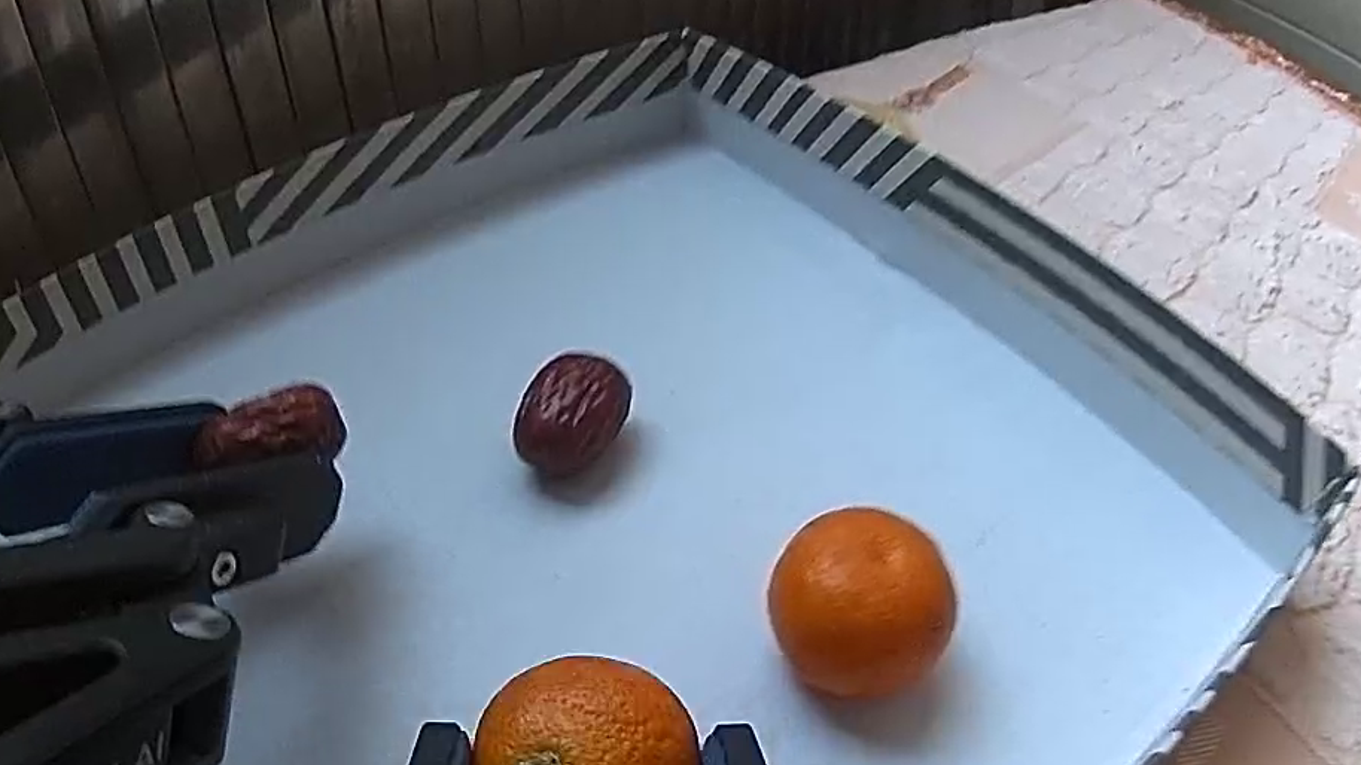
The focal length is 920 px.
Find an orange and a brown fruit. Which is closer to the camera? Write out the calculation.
Orange: pixel (862, 603), depth ≈ 13.6 cm
Brown fruit: pixel (574, 408), depth ≈ 17.9 cm
Compare the depths: 13.6 < 17.9
Closer: orange
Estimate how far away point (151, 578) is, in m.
0.10
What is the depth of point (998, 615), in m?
0.16
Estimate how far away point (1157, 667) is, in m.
0.15
